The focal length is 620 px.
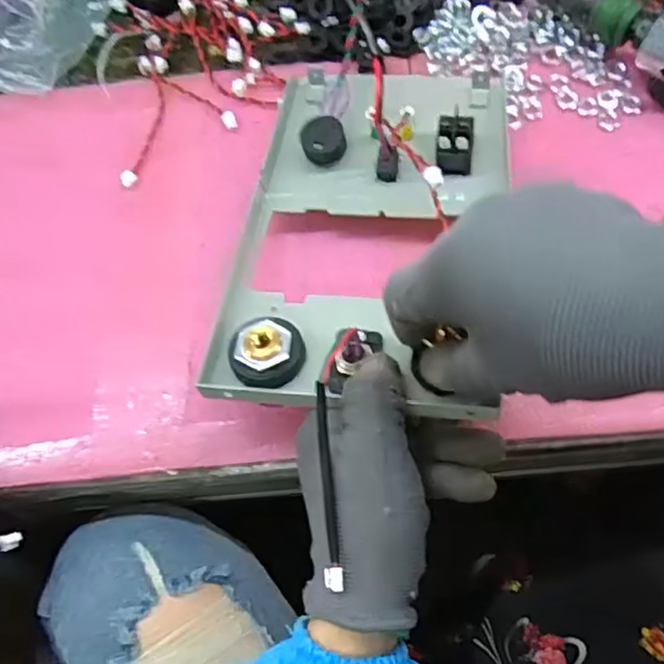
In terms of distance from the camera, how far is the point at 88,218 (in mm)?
423

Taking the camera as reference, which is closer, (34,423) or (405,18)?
(34,423)

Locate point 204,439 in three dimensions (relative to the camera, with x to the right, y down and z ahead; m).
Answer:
(-0.071, 0.062, 0.352)

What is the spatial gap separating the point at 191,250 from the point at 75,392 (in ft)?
0.36

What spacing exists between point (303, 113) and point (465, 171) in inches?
4.34

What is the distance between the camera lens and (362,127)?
0.39 metres

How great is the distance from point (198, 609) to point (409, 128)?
311mm

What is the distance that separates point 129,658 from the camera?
334 mm

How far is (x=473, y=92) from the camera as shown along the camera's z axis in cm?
39.4

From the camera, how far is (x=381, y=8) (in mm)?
462

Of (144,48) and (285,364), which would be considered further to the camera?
(144,48)

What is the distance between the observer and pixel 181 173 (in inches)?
16.84

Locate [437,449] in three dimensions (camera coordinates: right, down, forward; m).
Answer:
(0.055, 0.061, 0.308)

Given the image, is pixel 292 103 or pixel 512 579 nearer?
pixel 292 103

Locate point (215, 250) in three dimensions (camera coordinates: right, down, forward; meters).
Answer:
(-0.071, -0.049, 0.402)

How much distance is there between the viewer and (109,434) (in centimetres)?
35.8

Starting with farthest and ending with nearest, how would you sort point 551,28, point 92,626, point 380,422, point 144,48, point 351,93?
point 144,48, point 551,28, point 351,93, point 92,626, point 380,422

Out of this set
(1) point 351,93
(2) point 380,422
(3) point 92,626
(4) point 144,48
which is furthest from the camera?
(4) point 144,48

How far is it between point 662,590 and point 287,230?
38.0 cm

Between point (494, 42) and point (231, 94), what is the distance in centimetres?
18.4

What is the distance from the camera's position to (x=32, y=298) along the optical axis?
40.1 centimetres

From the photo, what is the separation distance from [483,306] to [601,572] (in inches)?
14.15

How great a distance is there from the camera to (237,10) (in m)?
0.48
